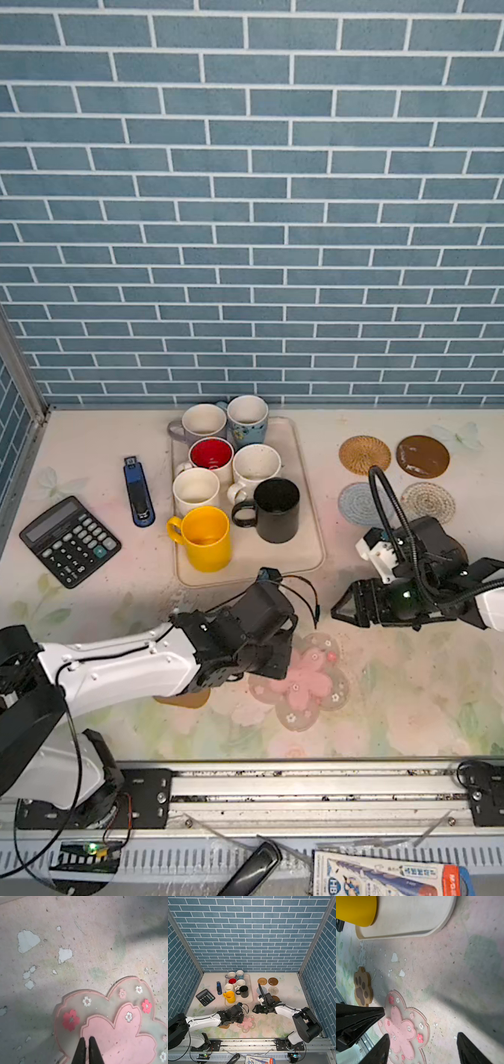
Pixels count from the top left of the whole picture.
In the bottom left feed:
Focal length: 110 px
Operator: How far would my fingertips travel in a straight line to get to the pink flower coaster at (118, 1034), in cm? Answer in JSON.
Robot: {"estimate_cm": 5.1}
